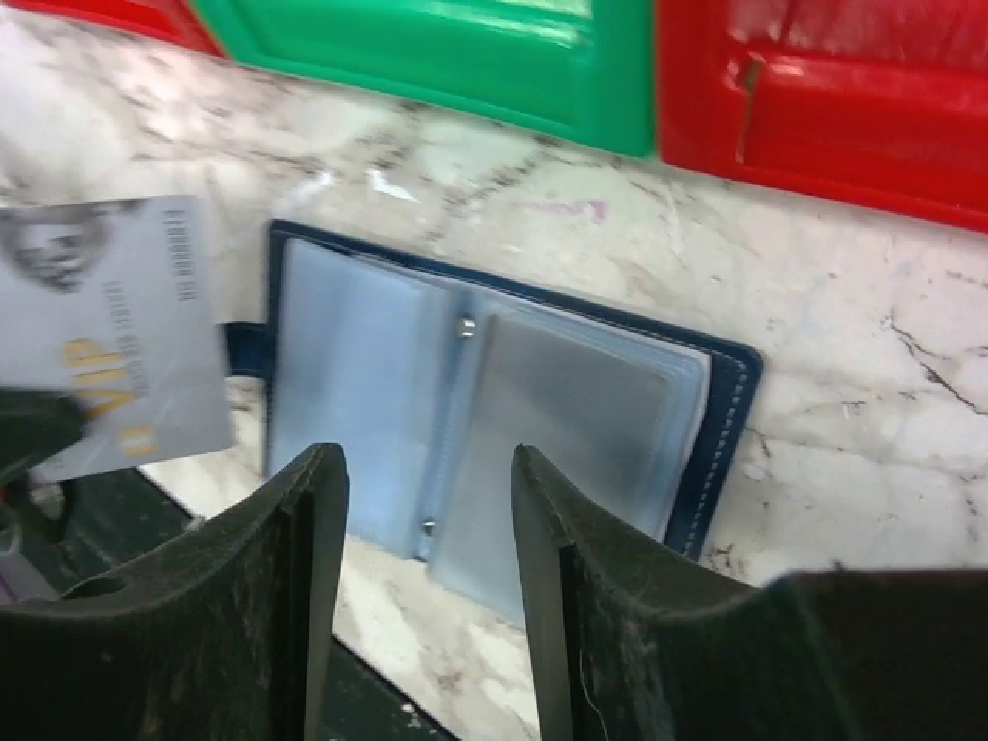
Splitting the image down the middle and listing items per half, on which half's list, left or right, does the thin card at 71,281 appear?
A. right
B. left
B.

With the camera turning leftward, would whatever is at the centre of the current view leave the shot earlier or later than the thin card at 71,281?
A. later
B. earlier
B.

